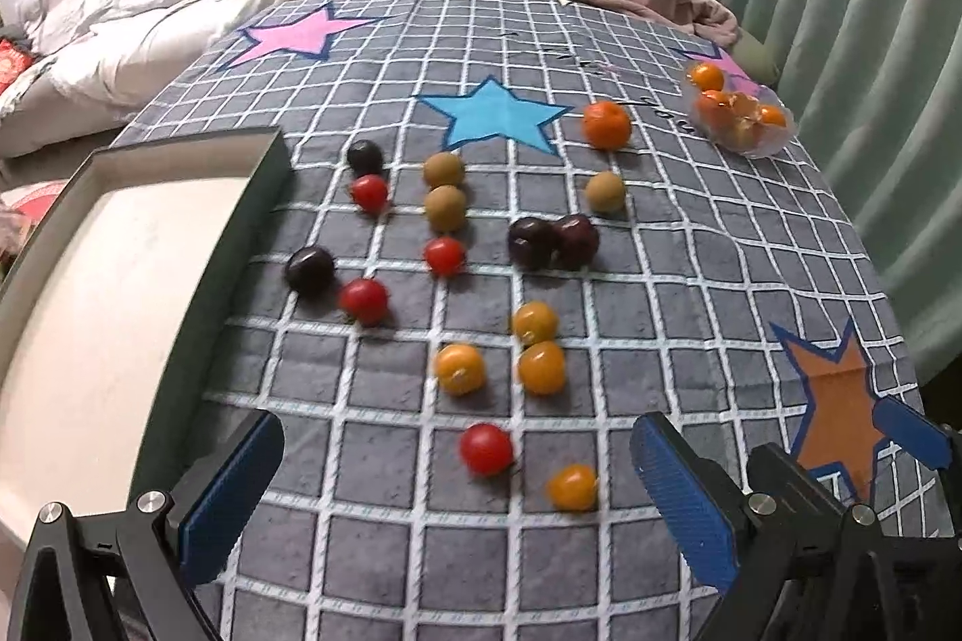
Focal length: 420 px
Query: Teleop here, how wide is the red tomato at x=485, y=449 so I can set the jaws?
Result: Around 2 cm.
Query: What's nearer the camera in this picture, the red tomato at x=485, y=449 or the white tray at x=163, y=207?
Result: The red tomato.
Query: how far is it the white tray at x=163, y=207 to the red tomato at x=485, y=449
Result: Around 28 cm.
